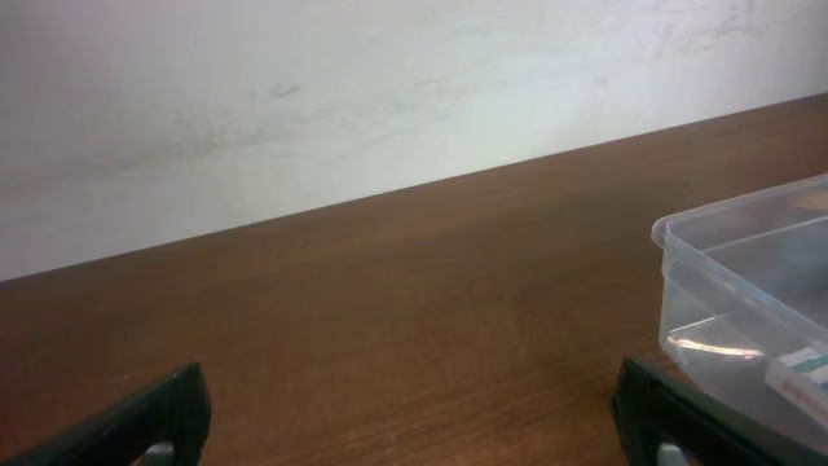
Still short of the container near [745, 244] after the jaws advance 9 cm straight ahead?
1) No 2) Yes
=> 2)
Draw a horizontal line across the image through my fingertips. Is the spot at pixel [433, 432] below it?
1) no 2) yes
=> 2)
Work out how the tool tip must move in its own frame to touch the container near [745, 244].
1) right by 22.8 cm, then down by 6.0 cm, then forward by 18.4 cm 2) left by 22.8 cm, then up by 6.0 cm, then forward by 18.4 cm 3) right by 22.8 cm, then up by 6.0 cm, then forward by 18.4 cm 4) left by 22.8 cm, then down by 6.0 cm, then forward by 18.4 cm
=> 1)
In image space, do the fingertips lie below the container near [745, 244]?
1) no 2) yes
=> 2)
